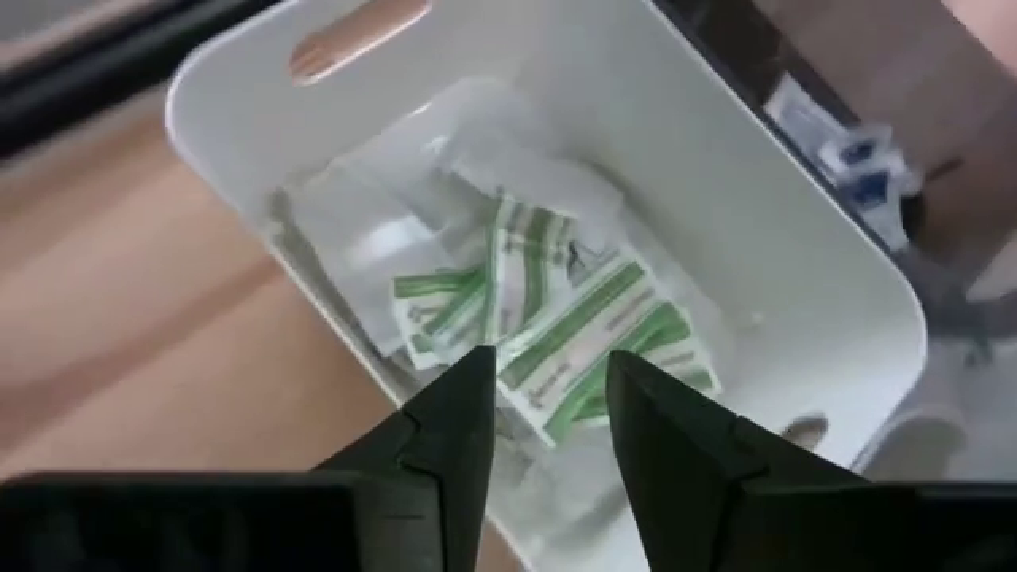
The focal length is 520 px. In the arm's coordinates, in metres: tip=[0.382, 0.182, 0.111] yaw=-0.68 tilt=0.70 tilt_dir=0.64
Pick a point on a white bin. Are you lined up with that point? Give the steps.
White bin: at (795, 239)
Spot straight below the gripper: (510, 407)
Offset right in the picture ≈ 0.091 m
Offset up in the picture ≈ 0.053 m
Picture right, in the arm's axes = (cos(yaw), sin(yaw)) = (cos(-0.68), sin(-0.68)) = (0.778, -0.629)
Picture up, in the arm's axes = (-sin(yaw), cos(yaw)) = (0.629, 0.778)
Move = offset right * picture right + offset up * picture up = 0.091 * (0.778, -0.629) + 0.053 * (0.629, 0.778) = (0.104, -0.016) m
Target = tip + move = (0.382, 0.182) + (0.104, -0.016) = (0.486, 0.166) m
Distance to move = sqrt(0.104^2 + (-0.016)^2) = 0.105 m
Lined up (within 0.02 m)? 0.105 >= 0.02, so no
